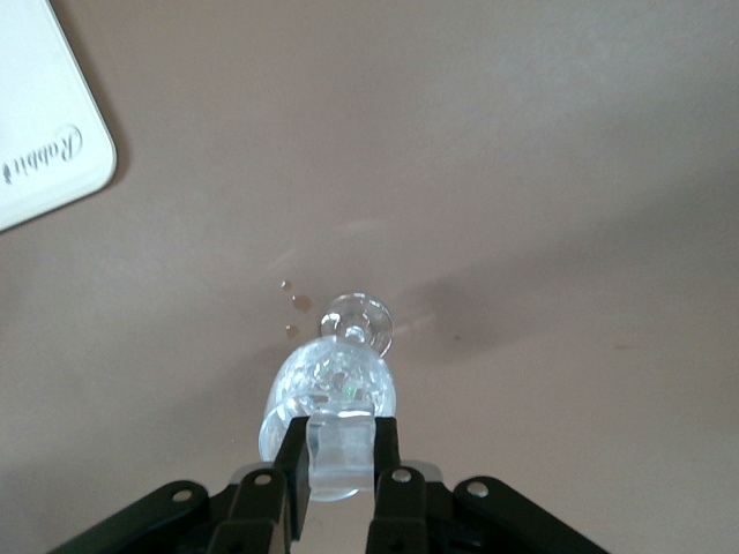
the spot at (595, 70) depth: 36.4 centimetres
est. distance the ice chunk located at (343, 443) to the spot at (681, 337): 39.1 centimetres
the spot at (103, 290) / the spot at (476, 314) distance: 36.0 centimetres
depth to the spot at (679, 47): 35.6 centimetres
